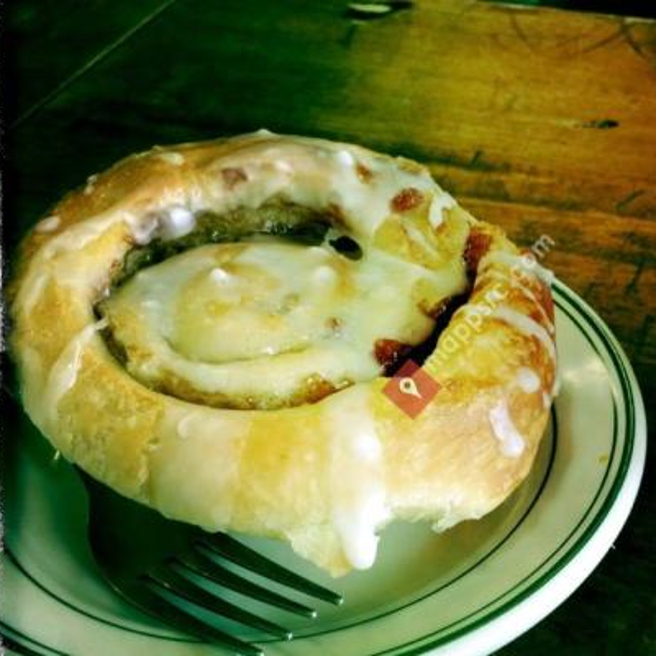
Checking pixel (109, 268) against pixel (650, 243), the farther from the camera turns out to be pixel (650, 243).
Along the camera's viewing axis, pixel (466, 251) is 37.0 cm out.
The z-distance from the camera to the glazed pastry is 33.7 cm.
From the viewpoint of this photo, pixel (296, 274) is 35.1 cm away.
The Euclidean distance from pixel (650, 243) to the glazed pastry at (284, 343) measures 13.9 cm.
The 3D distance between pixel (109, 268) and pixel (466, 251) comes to 8.3 cm.
